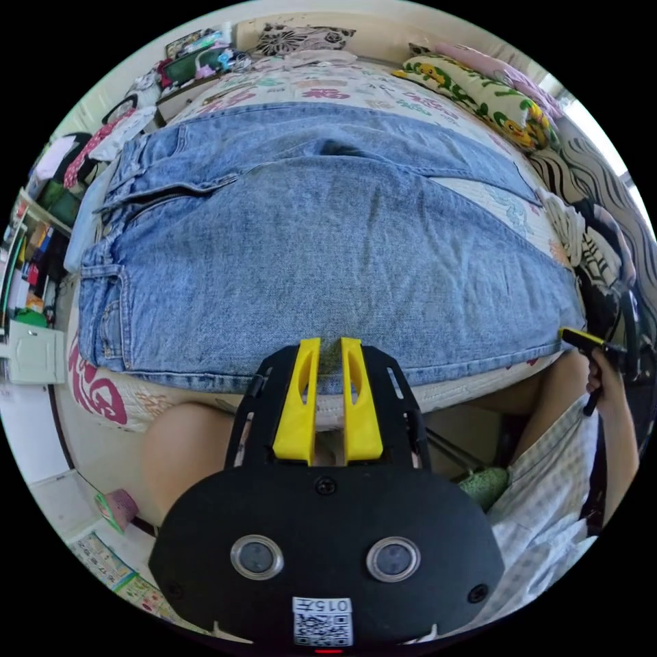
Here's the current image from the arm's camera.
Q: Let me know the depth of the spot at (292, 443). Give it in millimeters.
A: 63 millimeters
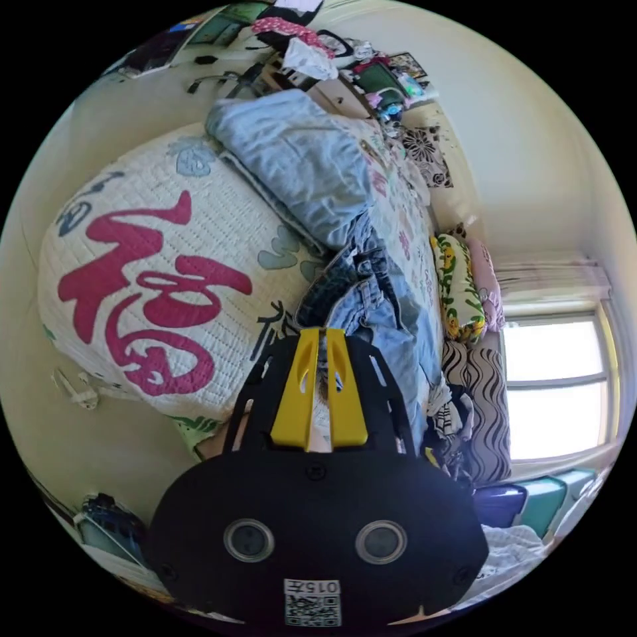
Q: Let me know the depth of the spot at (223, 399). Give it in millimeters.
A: 178 millimeters
